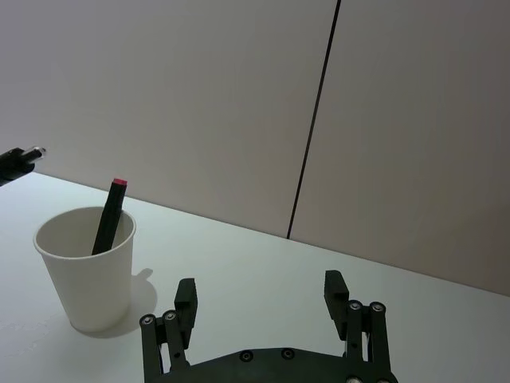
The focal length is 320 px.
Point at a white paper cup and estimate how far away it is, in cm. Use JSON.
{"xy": [92, 283], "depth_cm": 29.3}
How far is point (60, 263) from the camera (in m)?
0.274
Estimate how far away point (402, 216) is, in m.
0.453
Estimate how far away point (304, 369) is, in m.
0.108
